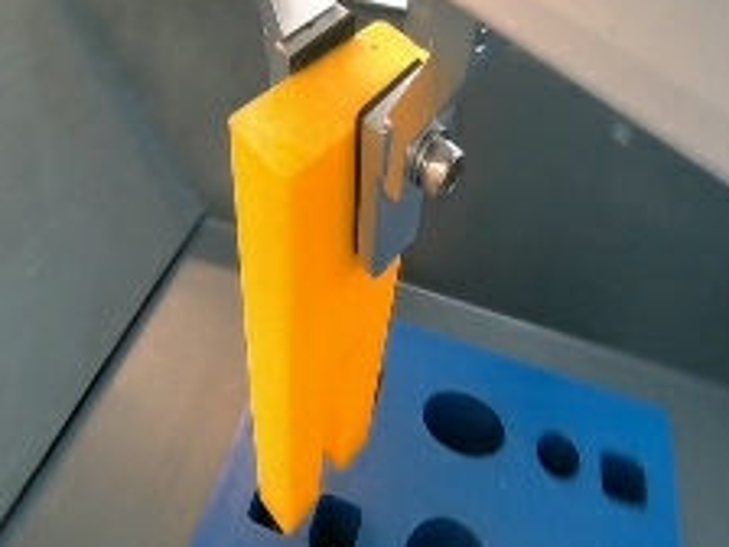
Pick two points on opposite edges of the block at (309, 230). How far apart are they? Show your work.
Physical span ≈ 15.8 cm
Edges: (277, 521), (330, 52)
Span in pixels = sqrt((330 - 277)^2 + (521 - 52)^2) = 472 px
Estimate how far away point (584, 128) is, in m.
0.33
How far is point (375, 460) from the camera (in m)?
0.27
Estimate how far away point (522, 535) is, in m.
0.25
